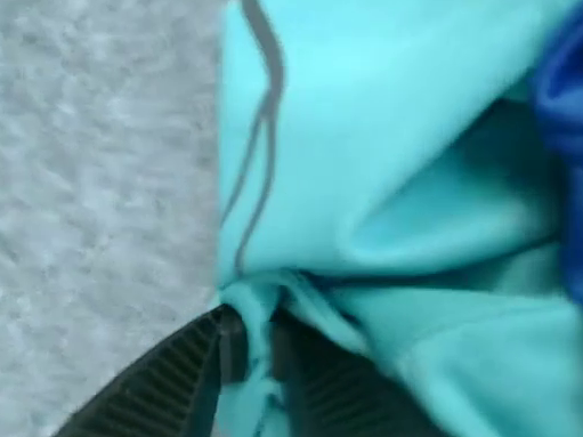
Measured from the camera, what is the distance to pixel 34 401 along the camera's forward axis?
133 mm

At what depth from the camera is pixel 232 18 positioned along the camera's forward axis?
113mm

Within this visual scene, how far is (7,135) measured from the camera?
4.67 inches

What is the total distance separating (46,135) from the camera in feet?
0.39

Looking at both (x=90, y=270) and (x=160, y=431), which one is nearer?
(x=160, y=431)

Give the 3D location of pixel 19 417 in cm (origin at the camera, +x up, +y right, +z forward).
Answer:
(-5.3, -7.2, 13.4)

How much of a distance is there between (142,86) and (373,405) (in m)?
0.08

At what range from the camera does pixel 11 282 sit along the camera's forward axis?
0.415 ft

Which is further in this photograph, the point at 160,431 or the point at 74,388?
the point at 74,388

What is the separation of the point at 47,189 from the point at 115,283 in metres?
0.03

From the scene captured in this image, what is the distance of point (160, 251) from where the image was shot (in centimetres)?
12.5

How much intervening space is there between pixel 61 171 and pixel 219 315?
51mm

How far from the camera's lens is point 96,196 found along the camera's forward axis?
0.400ft

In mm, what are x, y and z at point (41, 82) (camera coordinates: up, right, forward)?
(31, -57, 116)

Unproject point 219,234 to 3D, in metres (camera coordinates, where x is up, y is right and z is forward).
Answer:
(-0.004, -0.017, 0.124)

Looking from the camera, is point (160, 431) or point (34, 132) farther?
point (34, 132)

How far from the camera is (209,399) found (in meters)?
0.10

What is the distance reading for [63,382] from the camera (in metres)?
0.13

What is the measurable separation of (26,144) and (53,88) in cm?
1.5

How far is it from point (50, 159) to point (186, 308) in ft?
0.16

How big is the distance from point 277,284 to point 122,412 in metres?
0.04
